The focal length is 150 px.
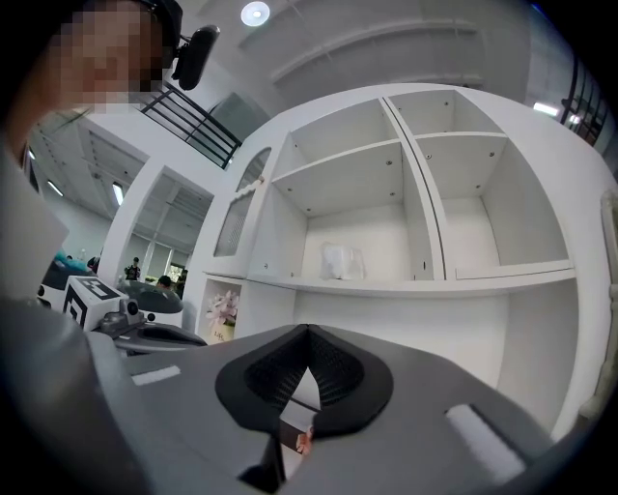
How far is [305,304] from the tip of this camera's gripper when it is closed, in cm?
42.7

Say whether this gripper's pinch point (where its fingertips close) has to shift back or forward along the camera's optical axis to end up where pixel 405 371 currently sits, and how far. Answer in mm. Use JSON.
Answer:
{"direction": "back", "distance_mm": 62}

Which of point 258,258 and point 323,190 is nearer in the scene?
point 258,258

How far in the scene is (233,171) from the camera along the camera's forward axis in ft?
5.42

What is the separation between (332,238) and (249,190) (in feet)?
1.17

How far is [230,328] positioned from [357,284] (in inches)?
18.37

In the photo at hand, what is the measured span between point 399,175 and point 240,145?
2877 mm

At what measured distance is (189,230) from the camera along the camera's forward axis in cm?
334.1

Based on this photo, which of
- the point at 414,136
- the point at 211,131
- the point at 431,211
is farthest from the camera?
the point at 211,131

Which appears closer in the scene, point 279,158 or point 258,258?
point 258,258

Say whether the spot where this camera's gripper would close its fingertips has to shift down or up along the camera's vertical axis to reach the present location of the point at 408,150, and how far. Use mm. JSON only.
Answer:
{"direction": "up", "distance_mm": 261}

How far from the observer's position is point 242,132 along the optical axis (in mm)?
2637

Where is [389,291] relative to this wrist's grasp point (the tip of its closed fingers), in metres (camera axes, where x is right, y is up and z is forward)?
(0.129, -0.012, 0.094)

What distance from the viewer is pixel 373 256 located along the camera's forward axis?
1.468 feet

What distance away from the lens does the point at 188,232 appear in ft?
11.39

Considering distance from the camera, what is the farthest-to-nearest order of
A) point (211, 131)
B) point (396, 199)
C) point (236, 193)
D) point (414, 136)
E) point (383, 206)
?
point (211, 131)
point (236, 193)
point (383, 206)
point (396, 199)
point (414, 136)

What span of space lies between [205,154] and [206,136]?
0.33 metres

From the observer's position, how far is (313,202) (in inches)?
20.99

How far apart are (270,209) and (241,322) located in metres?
0.34

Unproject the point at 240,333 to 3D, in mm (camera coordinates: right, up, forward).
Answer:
(-172, -213, 318)

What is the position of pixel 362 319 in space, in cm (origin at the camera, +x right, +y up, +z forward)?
(15.8, -21.1, 39.5)

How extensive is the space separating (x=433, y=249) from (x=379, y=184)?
0.30 metres

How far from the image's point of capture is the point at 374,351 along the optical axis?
0.207 ft

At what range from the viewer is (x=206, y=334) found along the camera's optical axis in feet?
1.43

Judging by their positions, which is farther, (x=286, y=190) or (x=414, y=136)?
(x=286, y=190)

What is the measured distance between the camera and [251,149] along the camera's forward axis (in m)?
1.62

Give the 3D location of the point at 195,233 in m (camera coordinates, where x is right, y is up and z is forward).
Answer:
(-3.197, 0.418, 3.487)
